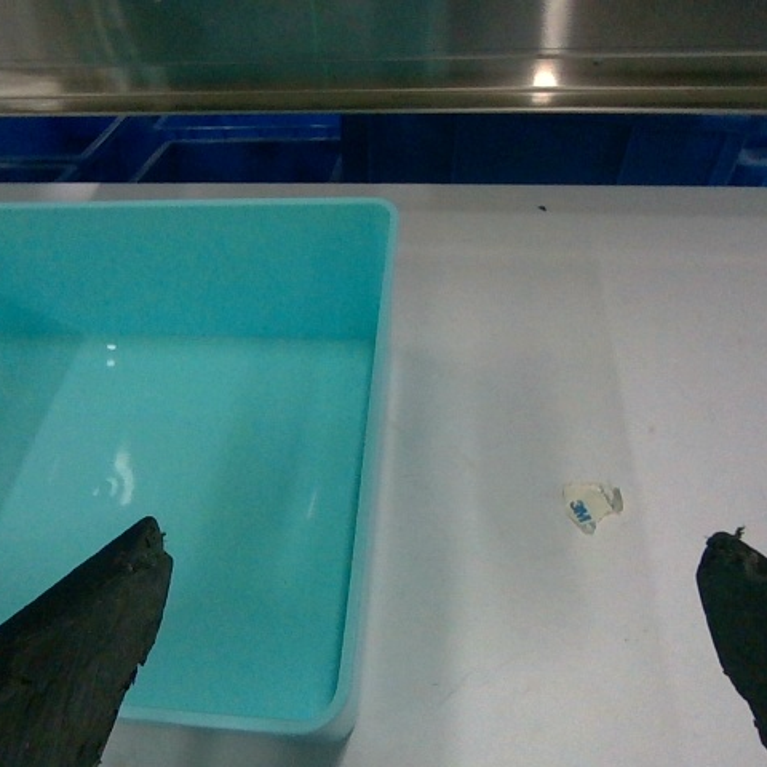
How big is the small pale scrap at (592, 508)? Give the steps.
Physical span ~ 2.8 cm
Edge pixels: (566, 508), (622, 508)
Apparent span = 622 - 566 = 56 px
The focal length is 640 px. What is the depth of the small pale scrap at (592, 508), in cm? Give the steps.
Depth = focal length * physical span / apparent span = 640 * 2.8 / 56 = 32.0 cm
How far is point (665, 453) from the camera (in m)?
0.335
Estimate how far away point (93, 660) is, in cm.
7.7
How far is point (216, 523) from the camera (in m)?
0.330
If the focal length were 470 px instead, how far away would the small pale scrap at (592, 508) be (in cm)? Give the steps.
Depth = focal length * physical span / apparent span = 470 * 2.8 / 56 = 23.5 cm
